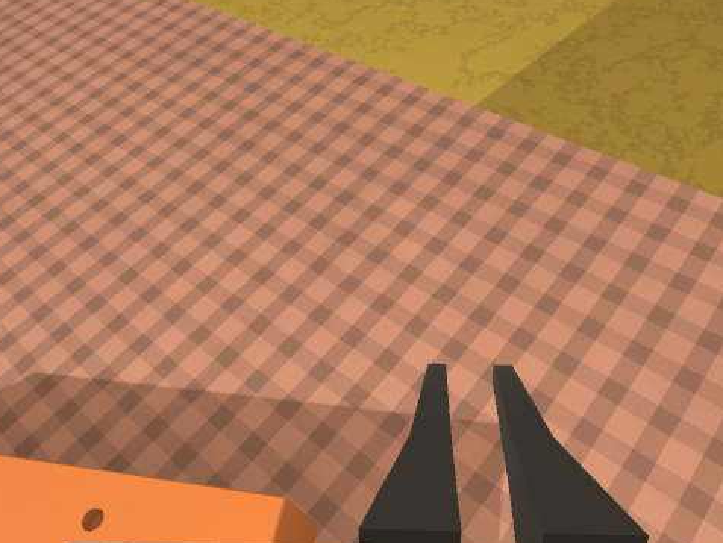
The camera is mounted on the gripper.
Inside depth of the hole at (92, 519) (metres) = 0.005
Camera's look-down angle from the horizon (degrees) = 51
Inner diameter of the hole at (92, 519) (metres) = 0.006
